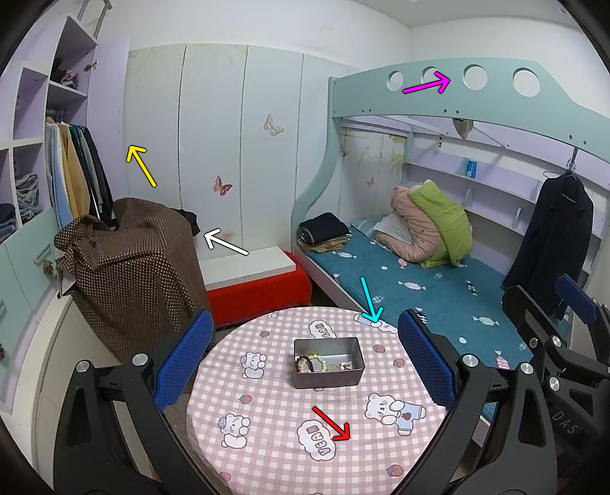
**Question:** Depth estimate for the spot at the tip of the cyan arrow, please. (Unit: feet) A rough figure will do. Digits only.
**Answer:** 2

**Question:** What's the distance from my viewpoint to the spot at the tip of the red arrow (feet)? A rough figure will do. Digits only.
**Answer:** 1

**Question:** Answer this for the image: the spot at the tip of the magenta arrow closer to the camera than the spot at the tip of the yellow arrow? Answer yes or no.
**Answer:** Yes

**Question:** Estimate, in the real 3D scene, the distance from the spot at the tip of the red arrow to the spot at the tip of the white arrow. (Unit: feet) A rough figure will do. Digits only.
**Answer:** 5

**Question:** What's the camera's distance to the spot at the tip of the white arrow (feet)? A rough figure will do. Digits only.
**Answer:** 5

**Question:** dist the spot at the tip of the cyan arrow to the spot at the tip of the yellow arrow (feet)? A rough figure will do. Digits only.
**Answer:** 5

